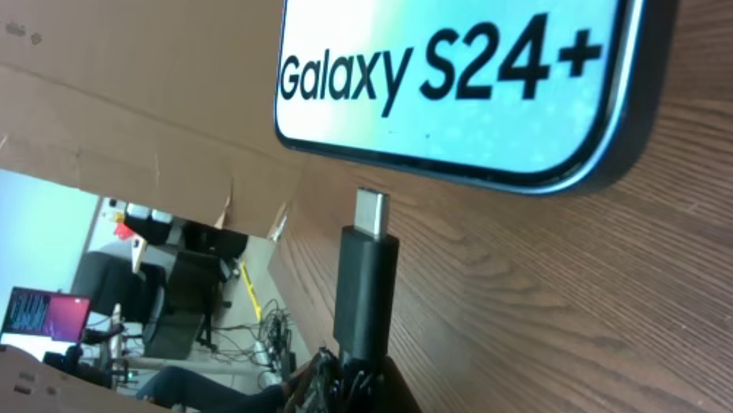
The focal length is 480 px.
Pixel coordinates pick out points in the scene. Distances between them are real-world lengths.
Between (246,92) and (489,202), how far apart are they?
1.620 feet

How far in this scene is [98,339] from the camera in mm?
2214

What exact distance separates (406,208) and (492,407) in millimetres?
247

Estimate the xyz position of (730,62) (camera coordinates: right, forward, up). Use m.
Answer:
(0.233, 0.300, 0.092)

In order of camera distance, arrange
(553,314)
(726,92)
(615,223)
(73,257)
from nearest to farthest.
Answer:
(726,92) < (615,223) < (553,314) < (73,257)

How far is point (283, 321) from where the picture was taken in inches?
102.67

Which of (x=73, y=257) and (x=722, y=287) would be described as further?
(x=73, y=257)

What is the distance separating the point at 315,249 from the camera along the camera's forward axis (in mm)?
741

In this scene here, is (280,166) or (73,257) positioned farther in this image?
(73,257)

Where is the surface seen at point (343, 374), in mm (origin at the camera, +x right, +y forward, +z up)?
(-4, 80, -28)

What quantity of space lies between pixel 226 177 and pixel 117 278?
2.837 metres

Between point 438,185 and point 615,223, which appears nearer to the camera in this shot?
point 615,223

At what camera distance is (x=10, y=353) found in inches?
10.31

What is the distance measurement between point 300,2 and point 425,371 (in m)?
0.427

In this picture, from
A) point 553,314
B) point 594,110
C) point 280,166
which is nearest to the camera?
point 594,110

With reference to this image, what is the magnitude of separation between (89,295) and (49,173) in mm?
2874

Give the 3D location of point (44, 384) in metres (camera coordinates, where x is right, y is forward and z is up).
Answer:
(-0.176, 0.257, -0.097)

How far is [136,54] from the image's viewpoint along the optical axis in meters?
0.697

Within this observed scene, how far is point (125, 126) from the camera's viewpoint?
2.374 ft

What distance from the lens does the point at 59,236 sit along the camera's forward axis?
3.386 metres

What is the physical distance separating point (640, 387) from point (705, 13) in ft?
0.832

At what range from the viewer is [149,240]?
129.1 centimetres

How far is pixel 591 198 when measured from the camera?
0.359m
